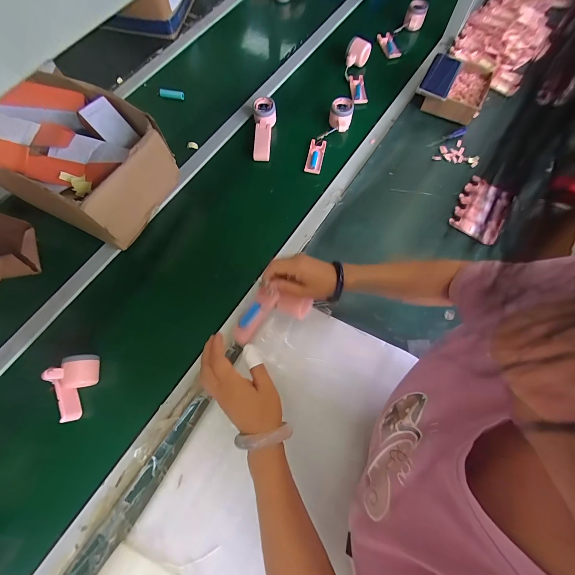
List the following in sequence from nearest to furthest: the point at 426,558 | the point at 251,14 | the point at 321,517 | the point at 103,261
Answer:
the point at 426,558
the point at 321,517
the point at 103,261
the point at 251,14

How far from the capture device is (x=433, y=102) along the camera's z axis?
73.6 cm

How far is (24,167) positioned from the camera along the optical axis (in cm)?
54.9

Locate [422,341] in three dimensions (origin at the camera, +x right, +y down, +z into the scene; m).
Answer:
(0.279, 0.113, 0.588)

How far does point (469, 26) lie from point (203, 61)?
3.102 ft

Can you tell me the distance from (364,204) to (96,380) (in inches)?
27.96

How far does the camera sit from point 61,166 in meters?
0.567

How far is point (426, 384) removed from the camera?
0.313 meters

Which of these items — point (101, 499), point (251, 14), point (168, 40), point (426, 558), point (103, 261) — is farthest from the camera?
point (251, 14)

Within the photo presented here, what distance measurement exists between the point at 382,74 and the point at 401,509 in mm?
1126

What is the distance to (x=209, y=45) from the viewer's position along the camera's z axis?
3.547ft

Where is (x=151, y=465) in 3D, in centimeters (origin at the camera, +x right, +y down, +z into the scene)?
(-24.4, 31.9, 50.7)

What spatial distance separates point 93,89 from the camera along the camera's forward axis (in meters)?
0.599

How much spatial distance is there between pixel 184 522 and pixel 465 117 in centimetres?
112.8

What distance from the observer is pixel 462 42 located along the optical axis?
0.863 m

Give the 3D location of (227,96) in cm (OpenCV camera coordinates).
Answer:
(-28.5, -91.3, 135.8)

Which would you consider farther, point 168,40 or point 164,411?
point 168,40

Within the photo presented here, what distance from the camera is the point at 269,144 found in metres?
0.746

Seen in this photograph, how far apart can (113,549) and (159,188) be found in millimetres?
672

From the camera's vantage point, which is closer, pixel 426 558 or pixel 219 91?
pixel 426 558

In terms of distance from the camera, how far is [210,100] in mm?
1328

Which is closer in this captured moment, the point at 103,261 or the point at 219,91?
the point at 103,261

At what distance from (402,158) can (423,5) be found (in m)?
0.560
